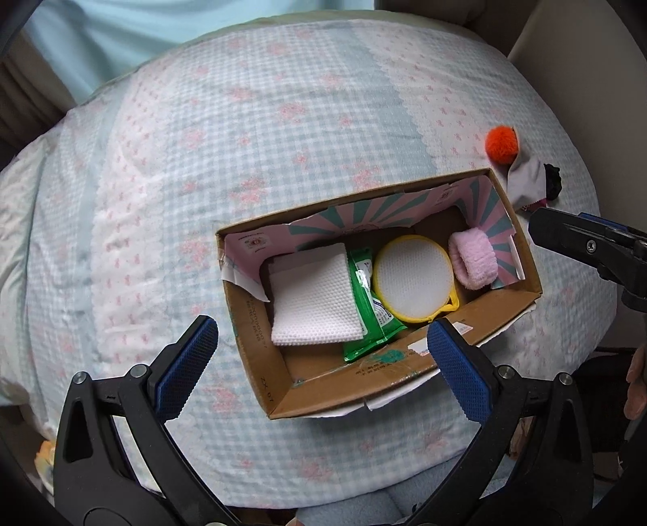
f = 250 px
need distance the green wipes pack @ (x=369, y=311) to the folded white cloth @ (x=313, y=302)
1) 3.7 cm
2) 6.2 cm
2) 6.2 cm
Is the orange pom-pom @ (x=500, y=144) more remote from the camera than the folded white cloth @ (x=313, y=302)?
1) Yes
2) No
1) Yes
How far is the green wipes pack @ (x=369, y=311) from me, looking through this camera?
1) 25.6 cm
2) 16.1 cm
1) 25.6 cm
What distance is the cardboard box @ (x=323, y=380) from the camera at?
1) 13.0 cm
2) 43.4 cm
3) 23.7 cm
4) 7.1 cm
3) 23.7 cm
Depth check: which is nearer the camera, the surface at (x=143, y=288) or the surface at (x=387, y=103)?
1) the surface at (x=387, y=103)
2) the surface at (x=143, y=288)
2) the surface at (x=143, y=288)
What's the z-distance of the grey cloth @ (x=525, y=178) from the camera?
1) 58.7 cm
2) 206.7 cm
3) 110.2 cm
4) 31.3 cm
4) 31.3 cm
